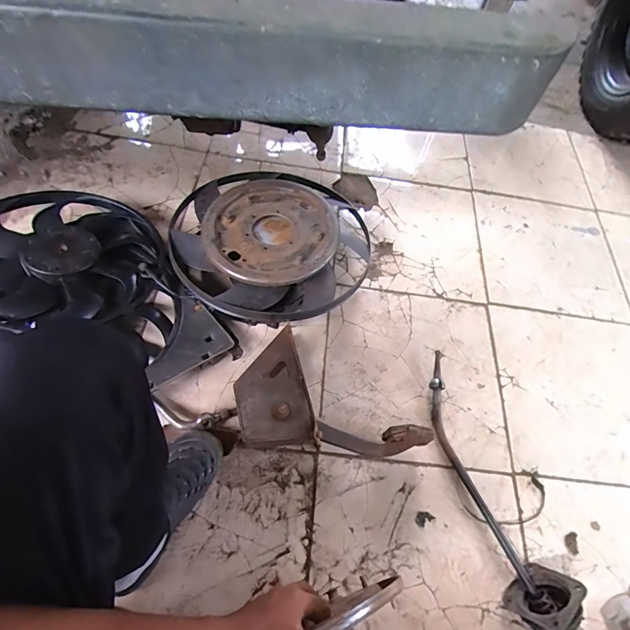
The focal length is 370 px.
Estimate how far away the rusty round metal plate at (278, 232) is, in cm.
85.3
